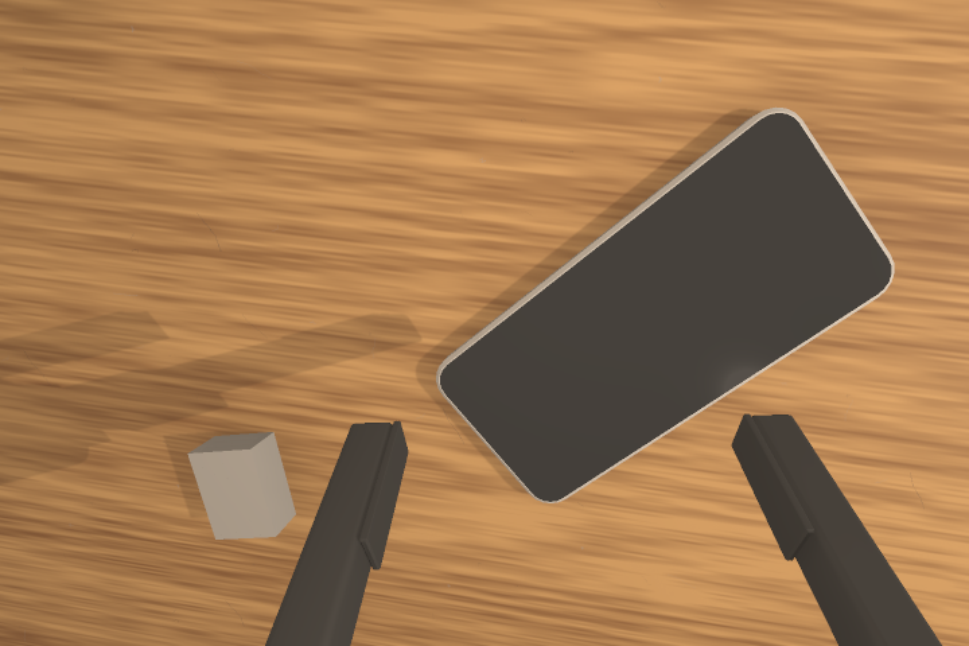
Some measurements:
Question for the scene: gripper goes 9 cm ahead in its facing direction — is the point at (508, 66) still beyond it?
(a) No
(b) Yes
(b) Yes
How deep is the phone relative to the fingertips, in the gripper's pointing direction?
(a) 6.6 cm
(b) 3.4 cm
(a) 6.6 cm
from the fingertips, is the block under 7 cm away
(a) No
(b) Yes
(a) No
